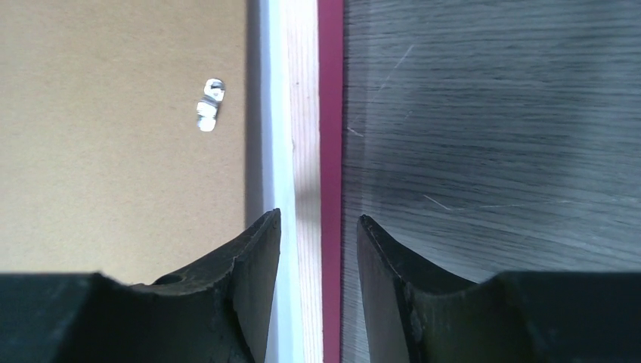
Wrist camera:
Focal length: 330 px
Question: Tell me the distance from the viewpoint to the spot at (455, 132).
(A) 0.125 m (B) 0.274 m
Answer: (A) 0.125 m

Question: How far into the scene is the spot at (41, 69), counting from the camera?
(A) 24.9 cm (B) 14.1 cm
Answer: (A) 24.9 cm

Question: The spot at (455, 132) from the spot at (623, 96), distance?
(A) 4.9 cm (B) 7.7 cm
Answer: (A) 4.9 cm

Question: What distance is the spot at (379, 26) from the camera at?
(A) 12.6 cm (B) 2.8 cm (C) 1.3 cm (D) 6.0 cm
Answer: (A) 12.6 cm

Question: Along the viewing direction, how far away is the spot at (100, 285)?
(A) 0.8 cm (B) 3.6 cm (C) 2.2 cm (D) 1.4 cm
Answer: (B) 3.6 cm

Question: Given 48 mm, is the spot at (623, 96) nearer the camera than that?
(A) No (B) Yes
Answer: (A) No

